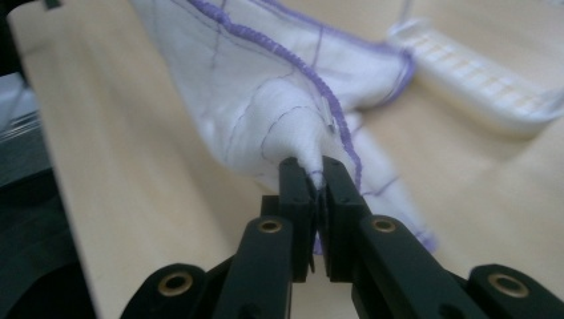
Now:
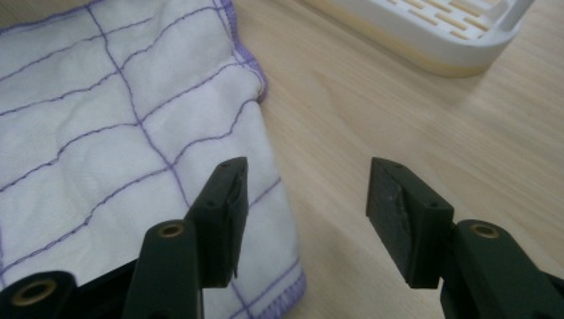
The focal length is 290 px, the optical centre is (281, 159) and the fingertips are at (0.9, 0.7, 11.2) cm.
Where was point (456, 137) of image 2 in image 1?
[506, 184]
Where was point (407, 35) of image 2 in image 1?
[475, 105]
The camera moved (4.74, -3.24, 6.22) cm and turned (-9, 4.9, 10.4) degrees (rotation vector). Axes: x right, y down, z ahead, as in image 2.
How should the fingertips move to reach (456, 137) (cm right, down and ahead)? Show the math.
Same point in image 1: (506, 184)
Lens distortion: small
With the camera's turn undone = (506, 184) rotated by (9, -4.9, -10.4) degrees = (467, 102)
Shift in y = 102 − 137 = -35 px
Pixels from centre = 102 − 159 = -57 px
Depth = (focal length × move down − pixels from centre × move ahead) / shift = (290 × (-3.24) − (-57) × 6.22) / (-35) = (-939.6 − (-354.54)) / (-35) = -585.06 / (-35) = 16.7 cm
Right of the camera = (x − centre x) × depth / focal length = (456 − 281) × 16.7 / 290 = 10.1 cm
Down from the camera = (y − centre y) × depth / focal length = (137 − 159) × 16.7 / 290 = -1.3 cm
From the fingertips = (right, down, depth) − fingertips = (10.1, -1.3, 16.7) − (0.9, 0.7, 11.2) = (9.2, -2.0, 5.5) cm
Is that point where the fingertips would close? no
